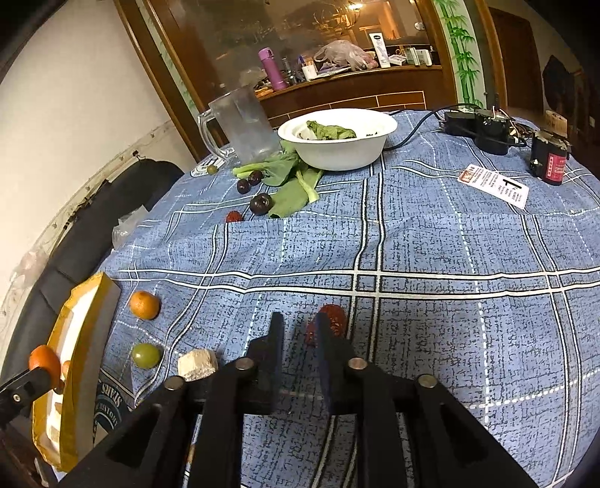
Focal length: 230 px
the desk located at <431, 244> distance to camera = 15.4 cm
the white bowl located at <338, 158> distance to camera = 23.6 cm
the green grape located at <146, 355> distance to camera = 15.5 cm
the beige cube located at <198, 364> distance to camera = 12.7 cm
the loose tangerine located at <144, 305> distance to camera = 19.3 cm
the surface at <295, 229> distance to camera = 19.9 cm
